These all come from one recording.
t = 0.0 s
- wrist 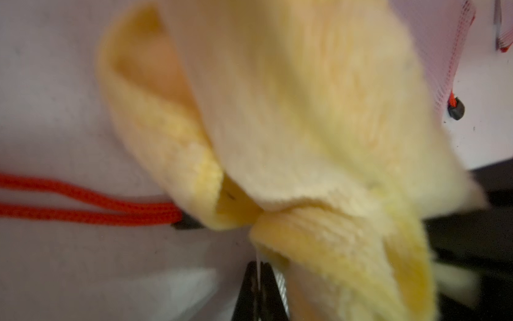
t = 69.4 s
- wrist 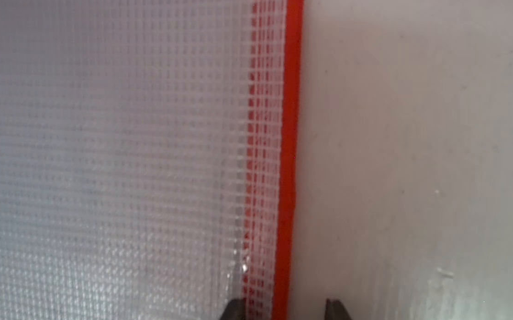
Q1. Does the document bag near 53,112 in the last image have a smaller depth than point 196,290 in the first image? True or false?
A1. false

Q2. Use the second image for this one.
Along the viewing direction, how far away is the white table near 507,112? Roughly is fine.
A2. about 7 cm

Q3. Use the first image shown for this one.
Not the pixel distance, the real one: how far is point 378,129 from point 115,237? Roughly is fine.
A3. about 8 cm

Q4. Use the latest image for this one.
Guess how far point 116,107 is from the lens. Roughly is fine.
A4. about 10 cm

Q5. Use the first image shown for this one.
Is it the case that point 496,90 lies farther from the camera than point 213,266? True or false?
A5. true

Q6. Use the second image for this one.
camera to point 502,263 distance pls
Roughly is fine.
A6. about 8 cm

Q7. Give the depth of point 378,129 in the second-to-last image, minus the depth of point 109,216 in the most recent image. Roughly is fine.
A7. -6 cm

